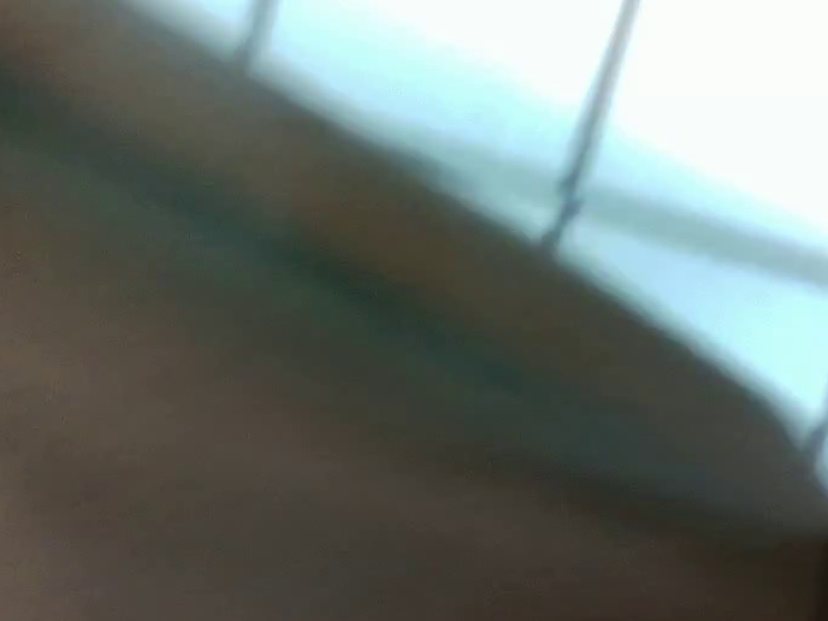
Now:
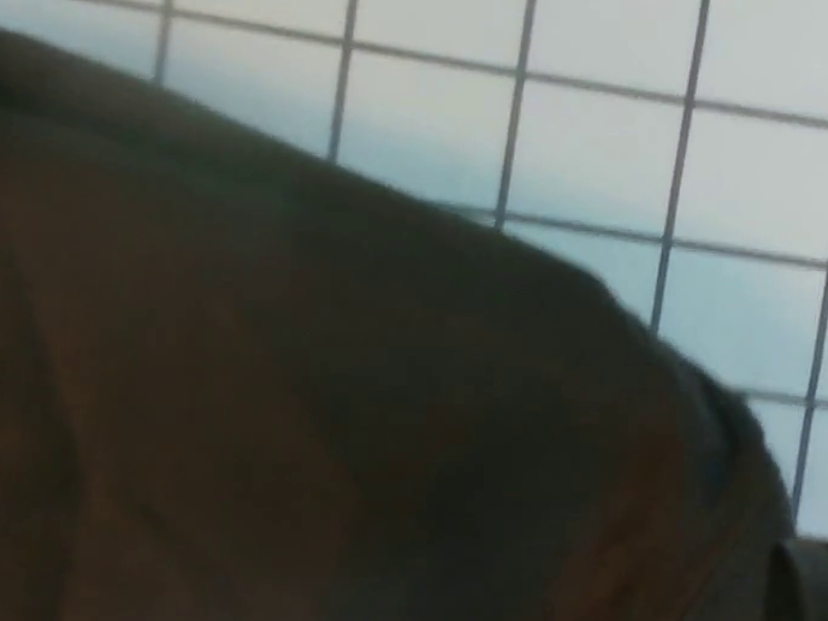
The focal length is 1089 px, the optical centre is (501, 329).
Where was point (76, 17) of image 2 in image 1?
out of view
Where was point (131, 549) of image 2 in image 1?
out of view
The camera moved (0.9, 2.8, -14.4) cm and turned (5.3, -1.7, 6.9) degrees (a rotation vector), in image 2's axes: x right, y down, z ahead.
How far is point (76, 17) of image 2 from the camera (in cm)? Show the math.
In image 1: out of view, so can't triangulate
Estimated depth ≈ 29.3 cm
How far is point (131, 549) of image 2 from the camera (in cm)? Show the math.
In image 1: out of view, so can't triangulate
Estimated depth ≈ 24.7 cm
